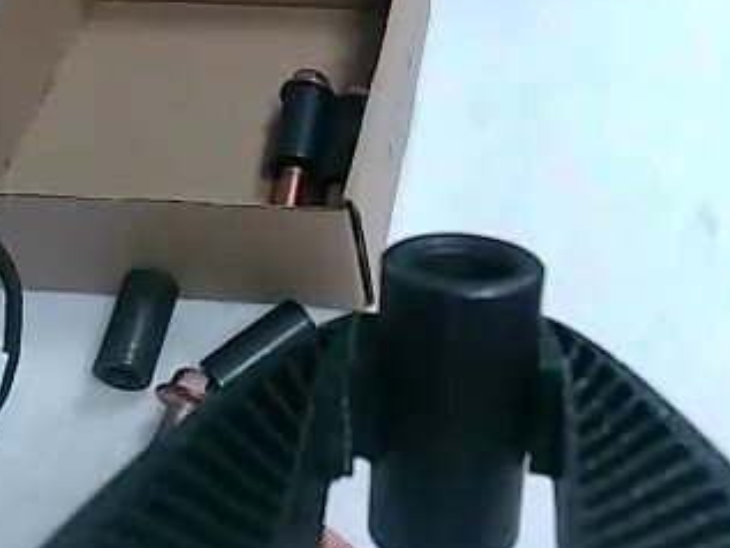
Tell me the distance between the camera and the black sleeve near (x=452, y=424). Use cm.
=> 13.5
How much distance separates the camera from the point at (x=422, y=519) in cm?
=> 14.2
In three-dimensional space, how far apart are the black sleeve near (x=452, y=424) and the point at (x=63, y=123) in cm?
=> 30.8
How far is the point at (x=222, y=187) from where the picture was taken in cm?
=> 37.6
